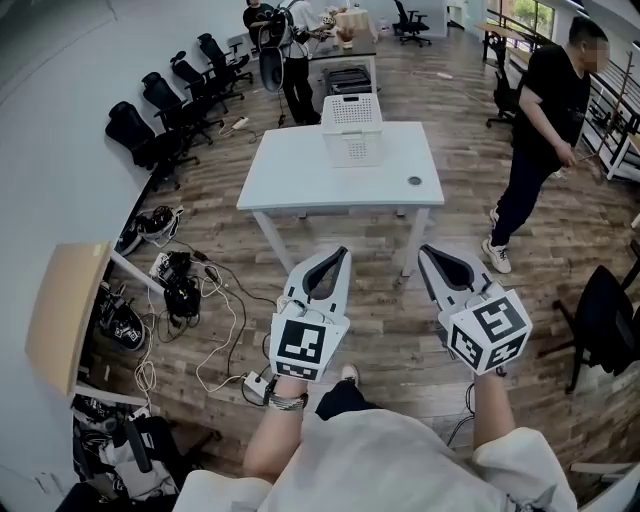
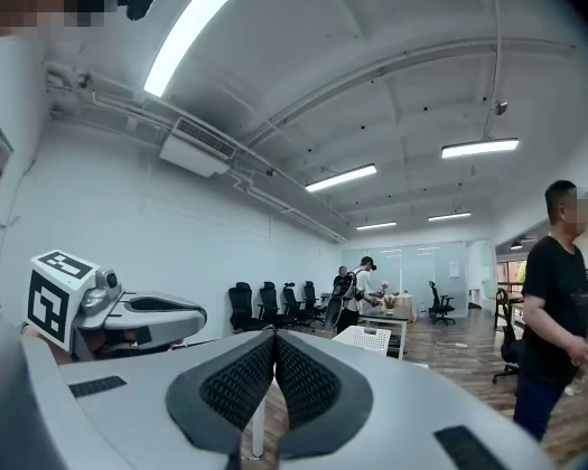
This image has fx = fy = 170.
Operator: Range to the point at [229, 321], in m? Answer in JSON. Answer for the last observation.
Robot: {"result_m": 2.60}
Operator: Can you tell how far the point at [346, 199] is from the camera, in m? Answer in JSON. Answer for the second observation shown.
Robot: {"result_m": 5.15}
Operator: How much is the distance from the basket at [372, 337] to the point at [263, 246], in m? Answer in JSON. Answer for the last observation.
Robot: {"result_m": 2.91}
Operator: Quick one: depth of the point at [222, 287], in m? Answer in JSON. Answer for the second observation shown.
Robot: {"result_m": 2.62}
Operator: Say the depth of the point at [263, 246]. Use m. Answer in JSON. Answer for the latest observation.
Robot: {"result_m": 3.53}
